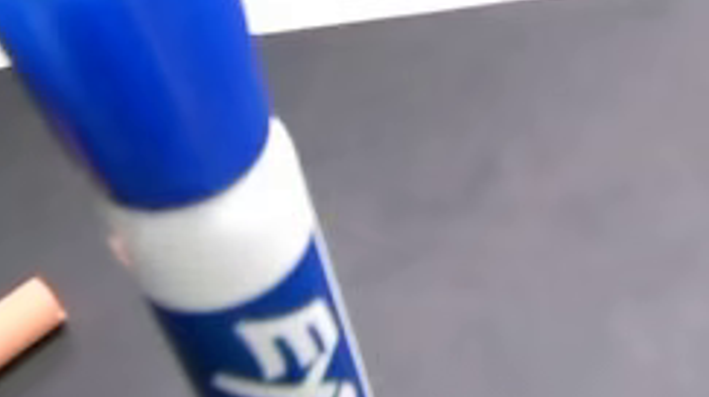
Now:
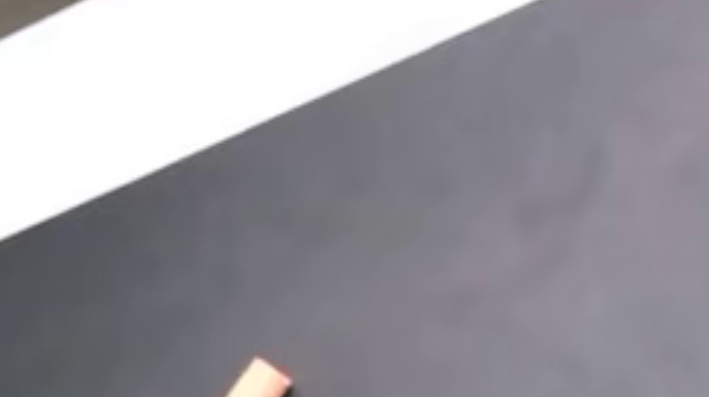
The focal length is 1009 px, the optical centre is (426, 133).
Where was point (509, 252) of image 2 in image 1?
[364, 239]
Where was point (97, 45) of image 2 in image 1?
out of view
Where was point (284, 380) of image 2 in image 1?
[58, 313]
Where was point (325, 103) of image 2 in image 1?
hidden
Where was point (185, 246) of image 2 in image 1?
[0, 151]
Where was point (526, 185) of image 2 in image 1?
[404, 178]
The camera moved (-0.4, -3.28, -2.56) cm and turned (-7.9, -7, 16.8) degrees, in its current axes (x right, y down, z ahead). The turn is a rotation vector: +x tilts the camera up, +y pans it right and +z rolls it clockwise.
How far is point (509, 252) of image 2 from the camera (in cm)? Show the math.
Match in image 1: (364, 239)
Lens distortion: small
Without the rotation = (364, 239) rotated by (7.9, 7, -16.8) degrees = (499, 97)
Parallax in y = 97 − 252 = -155 px
Pixels from centre = 97 − 133 = -36 px
Depth = (focal length × move down − pixels from centre × move ahead) ÷ parallax = (1009 × (-3.28) − (-36) × (-2.56)) ÷ (-155) = (-3309.52 − 92.16) ÷ (-155) = -3401.68 ÷ (-155) = 21.9 cm
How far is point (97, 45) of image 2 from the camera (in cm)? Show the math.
Match in image 1: out of view, so can't triangulate
Estimated depth ≈ 31.3 cm
